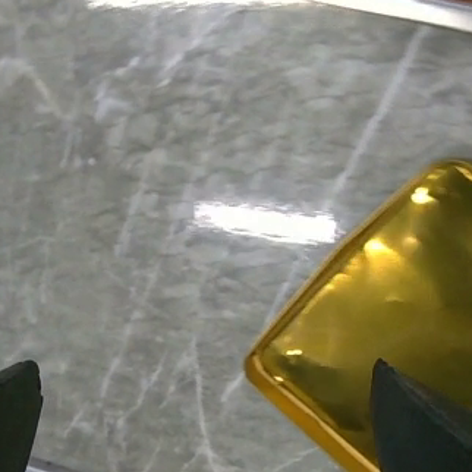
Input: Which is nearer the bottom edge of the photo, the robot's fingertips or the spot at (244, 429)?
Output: the spot at (244, 429)
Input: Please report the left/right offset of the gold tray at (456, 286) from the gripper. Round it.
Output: right by 0.13 metres
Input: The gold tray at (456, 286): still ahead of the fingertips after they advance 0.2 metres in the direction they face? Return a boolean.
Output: false
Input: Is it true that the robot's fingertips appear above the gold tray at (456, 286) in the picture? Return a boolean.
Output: false
